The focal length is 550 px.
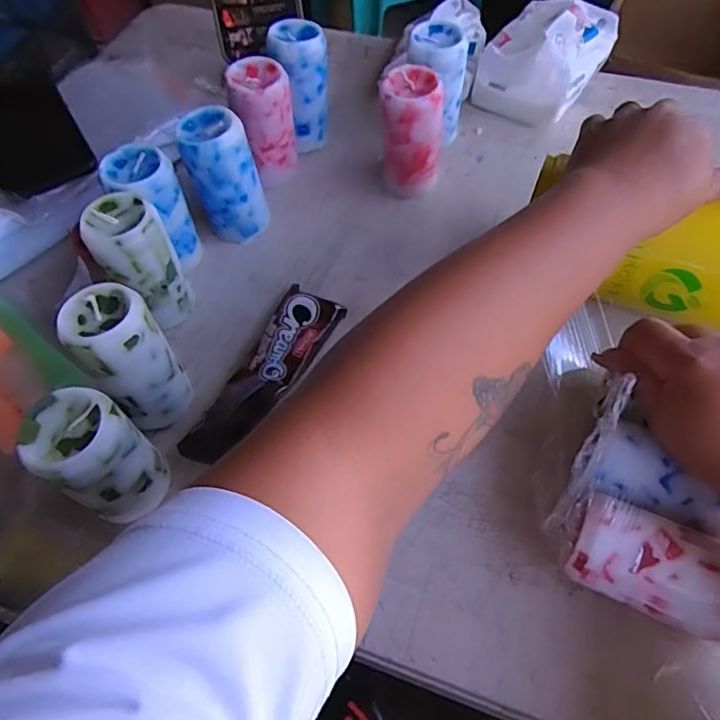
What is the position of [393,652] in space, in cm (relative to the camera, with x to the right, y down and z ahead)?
(1.9, 16.5, 31.0)

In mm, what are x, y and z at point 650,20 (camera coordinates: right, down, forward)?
(530, -619, 1005)

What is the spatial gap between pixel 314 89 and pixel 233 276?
0.181 metres

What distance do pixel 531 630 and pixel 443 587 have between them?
53 millimetres

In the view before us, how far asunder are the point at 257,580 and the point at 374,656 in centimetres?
16.8

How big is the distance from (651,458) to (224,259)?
0.353 metres

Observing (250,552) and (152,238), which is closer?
(250,552)

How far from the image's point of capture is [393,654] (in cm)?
31.0

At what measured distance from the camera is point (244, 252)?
476mm

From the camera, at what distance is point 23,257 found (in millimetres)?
458

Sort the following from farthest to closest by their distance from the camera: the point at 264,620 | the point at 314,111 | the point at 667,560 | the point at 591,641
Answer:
the point at 314,111 > the point at 591,641 > the point at 667,560 > the point at 264,620

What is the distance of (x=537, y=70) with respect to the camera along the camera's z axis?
1.636 feet

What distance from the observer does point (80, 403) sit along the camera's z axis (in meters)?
0.290

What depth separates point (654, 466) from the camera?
1.012 ft

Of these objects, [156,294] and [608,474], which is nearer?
[608,474]

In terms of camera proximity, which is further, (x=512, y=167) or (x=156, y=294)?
(x=512, y=167)

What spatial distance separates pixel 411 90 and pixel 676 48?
857 millimetres

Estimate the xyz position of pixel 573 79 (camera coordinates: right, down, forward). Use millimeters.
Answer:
(192, -252, 496)

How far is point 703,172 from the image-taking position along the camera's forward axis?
0.318 meters

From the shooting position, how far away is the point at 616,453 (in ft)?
1.031

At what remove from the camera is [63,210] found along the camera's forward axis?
44.5 centimetres

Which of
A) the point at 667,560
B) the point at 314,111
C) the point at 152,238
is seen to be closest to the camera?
the point at 667,560

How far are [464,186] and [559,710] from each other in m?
0.401
